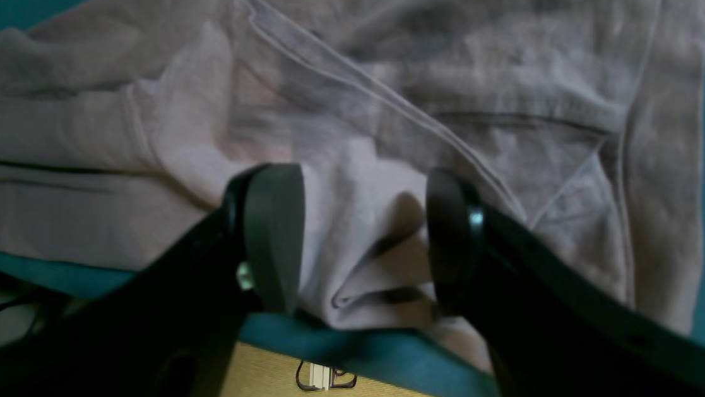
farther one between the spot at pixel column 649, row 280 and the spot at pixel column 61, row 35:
spot at pixel column 61, row 35
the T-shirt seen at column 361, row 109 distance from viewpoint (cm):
14.4
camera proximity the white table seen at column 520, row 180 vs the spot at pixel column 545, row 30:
Can't see any white table.
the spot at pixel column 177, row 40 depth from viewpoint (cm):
17.6
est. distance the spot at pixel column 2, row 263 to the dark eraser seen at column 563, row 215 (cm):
Not found.
